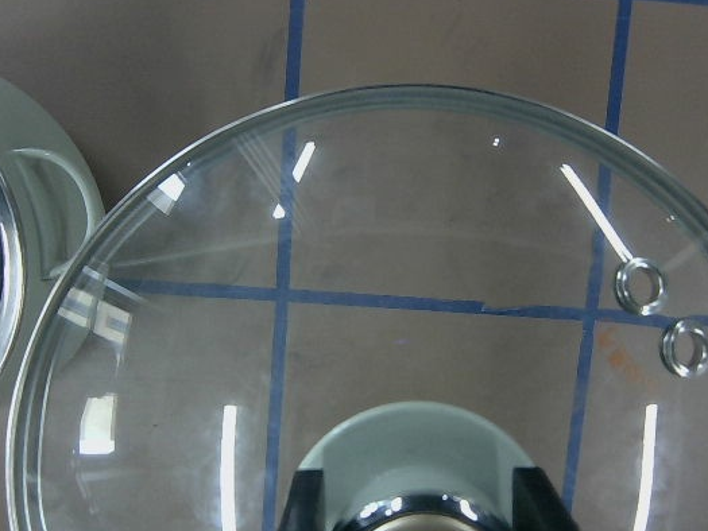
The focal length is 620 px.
depth of the point at <522, 303> (inches)	18
closer to viewer the point at <279, 35> vs the point at <111, 395>	point at <111, 395>
distance camera to the point at <372, 259> (inches)	18
the point at <354, 260> range from camera (inches)	17
distance camera to the point at <92, 491> (inches)	9
